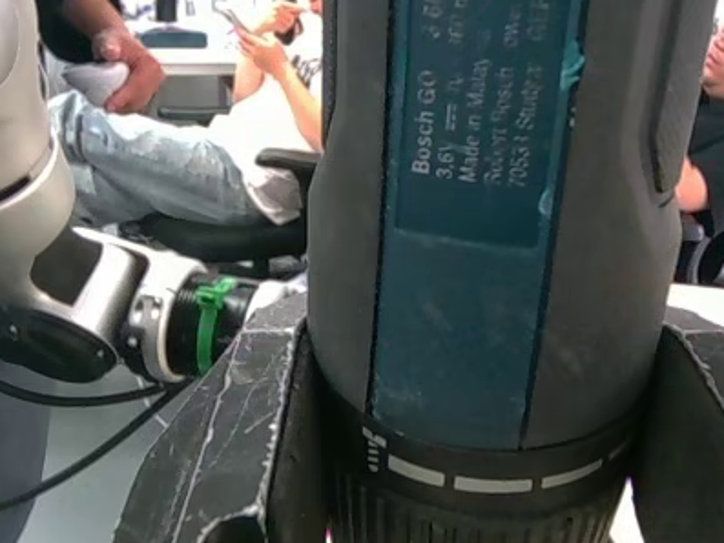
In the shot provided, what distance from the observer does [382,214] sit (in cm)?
6.5

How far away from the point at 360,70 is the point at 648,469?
0.054 meters

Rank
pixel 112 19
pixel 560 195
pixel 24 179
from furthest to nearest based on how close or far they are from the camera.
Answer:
pixel 112 19 > pixel 24 179 > pixel 560 195

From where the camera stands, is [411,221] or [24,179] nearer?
[411,221]

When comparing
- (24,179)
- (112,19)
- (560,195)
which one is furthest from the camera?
(112,19)

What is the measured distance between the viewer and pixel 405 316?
67mm

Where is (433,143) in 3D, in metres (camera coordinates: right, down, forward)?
(0.006, -0.011, 0.061)

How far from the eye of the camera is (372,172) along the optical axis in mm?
64

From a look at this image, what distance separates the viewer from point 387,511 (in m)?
0.078

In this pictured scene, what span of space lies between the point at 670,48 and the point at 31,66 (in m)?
0.305

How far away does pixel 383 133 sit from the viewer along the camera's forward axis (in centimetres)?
6.3

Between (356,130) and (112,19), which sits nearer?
(356,130)

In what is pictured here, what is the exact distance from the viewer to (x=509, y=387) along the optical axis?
67 millimetres

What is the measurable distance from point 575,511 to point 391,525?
20 millimetres

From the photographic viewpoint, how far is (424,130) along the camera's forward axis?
0.200 ft

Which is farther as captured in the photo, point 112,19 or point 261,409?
point 112,19

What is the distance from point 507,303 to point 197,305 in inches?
13.31

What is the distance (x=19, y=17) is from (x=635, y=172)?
0.293 metres

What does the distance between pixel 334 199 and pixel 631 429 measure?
0.041 m

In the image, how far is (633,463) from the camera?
0.083 m

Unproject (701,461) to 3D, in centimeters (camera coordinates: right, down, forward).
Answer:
(3.3, 1.8, 6.7)

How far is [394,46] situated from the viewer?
0.060 m

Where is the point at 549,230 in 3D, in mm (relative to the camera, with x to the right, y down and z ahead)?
(16, -3, 61)
